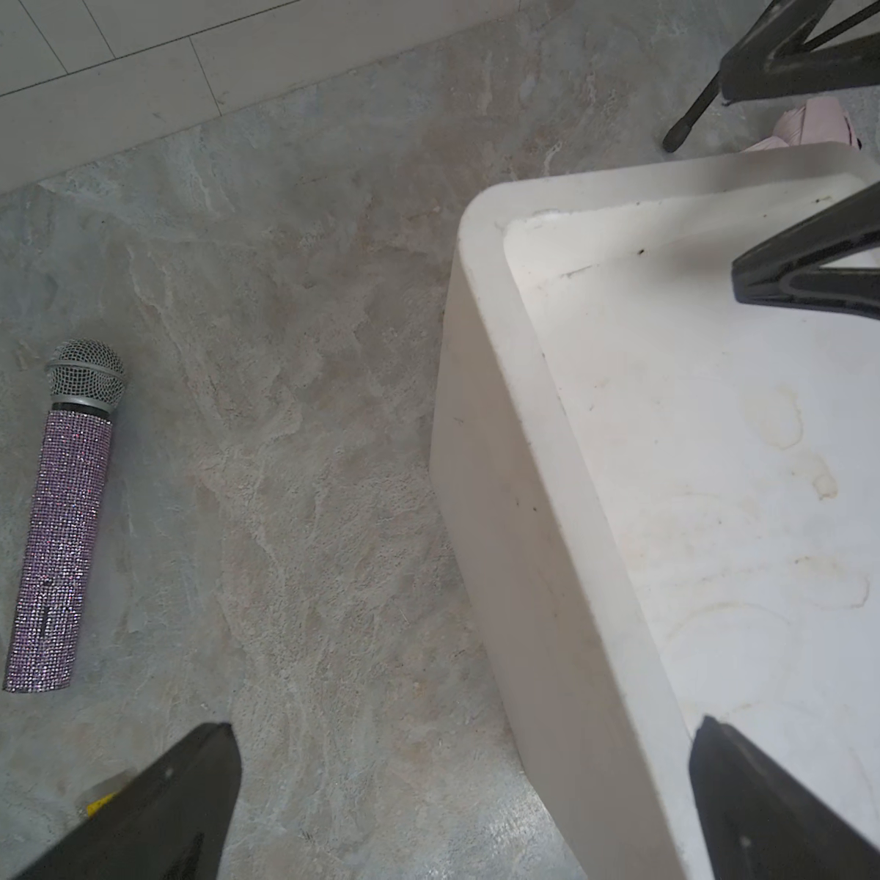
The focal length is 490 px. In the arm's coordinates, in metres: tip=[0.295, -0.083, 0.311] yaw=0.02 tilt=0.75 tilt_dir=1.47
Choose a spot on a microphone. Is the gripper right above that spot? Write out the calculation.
Microphone: pixel (60, 526)
Spot straight below the gripper: (427, 641)
Gap right in the picture ≈ -0.256 m
Gap up in the picture ≈ 0.077 m
Picture right, in the arm's axes = (cos(yaw), sin(yaw)) = (cos(0.02), sin(0.02)) = (1.000, 0.020)
Picture up, in the arm's axes = (-sin(yaw), cos(yaw)) = (-0.020, 1.000)
Move = gap right × picture right + gap up × picture up = -0.256 × (1.000, 0.020) + 0.077 × (-0.020, 1.000) = (-0.258, 0.072) m
New position = tip + move = (0.295, -0.083) + (-0.258, 0.072) = (0.037, -0.011) m
Length of the move = √((-0.258)² + 0.072²) = 0.268 m
Lined up (within 0.02 m)? 0.268 ≥ 0.02, so no
